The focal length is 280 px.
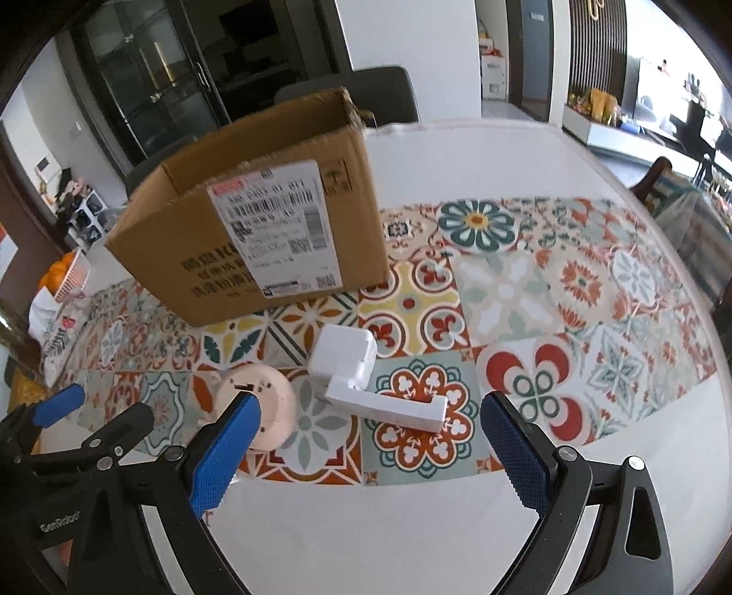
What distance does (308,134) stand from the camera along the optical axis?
25.1 centimetres

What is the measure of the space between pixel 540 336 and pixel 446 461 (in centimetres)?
12.9

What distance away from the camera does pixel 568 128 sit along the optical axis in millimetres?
1520

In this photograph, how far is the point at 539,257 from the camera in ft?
0.825

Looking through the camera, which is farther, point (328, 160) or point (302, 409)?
point (302, 409)

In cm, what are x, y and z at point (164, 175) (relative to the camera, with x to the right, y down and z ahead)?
(-24.7, -16.7, 24.0)

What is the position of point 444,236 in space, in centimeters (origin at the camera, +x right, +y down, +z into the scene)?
(7.9, -8.4, 28.7)

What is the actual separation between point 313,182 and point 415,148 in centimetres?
33.8

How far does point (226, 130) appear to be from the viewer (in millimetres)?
226

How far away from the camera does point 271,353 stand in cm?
24.8

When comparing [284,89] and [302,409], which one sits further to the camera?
[284,89]

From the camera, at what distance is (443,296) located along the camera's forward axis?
248mm

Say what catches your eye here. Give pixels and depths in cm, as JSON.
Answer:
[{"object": "white L-shaped block", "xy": [389, 405], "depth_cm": 15.8}, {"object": "white square charger", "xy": [343, 357], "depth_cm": 20.2}, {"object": "box", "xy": [256, 215], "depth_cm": 17.4}]

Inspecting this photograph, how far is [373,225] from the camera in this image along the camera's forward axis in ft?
0.661

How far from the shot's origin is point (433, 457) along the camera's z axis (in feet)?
0.590

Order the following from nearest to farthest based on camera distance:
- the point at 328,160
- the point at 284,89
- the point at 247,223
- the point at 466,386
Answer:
the point at 328,160 < the point at 247,223 < the point at 466,386 < the point at 284,89

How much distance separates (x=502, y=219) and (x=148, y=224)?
347mm

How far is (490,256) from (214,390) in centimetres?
30.4
